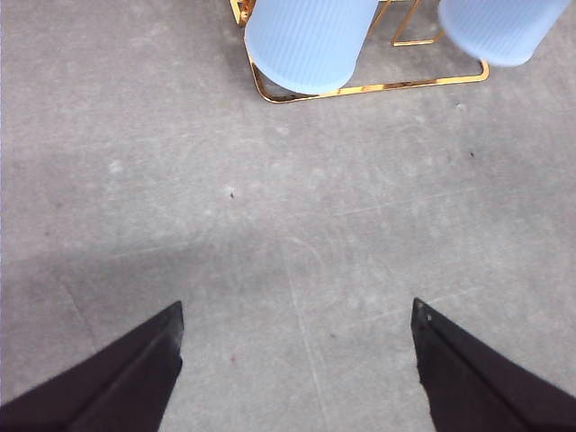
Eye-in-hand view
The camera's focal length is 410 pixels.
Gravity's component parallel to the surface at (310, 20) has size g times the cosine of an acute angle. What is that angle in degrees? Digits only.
13
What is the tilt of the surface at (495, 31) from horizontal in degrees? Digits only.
83
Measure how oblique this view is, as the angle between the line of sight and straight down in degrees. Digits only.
23
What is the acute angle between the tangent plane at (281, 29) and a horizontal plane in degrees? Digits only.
79
